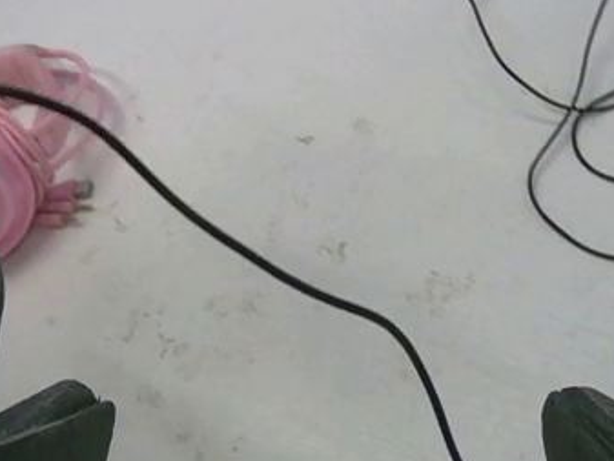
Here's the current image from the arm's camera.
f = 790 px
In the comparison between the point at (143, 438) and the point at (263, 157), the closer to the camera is the point at (143, 438).
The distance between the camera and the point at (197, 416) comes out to 42.6 cm.
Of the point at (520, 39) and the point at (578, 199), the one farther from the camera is the point at (520, 39).
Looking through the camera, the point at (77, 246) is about 53.4 cm away.
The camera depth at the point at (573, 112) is 46.6 cm.
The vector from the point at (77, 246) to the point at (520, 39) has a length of 31.9 cm.
